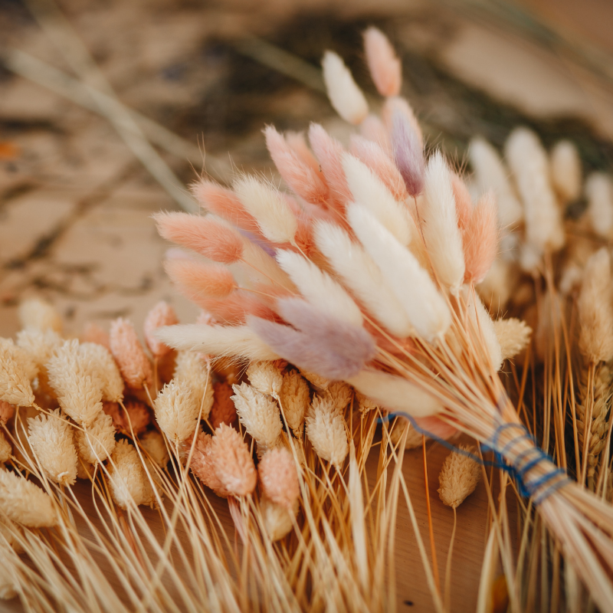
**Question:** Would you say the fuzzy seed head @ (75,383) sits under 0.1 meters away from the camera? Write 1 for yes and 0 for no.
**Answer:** 0

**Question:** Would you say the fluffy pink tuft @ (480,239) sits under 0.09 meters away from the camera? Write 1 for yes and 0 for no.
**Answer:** 0

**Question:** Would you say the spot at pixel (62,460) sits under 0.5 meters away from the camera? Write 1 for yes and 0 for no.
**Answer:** 1

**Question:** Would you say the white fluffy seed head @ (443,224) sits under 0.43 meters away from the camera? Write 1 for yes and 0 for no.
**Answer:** 1

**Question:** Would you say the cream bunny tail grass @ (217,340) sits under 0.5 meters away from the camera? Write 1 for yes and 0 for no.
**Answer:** 1

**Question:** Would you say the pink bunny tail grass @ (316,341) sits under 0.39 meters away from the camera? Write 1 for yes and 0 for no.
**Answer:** 1

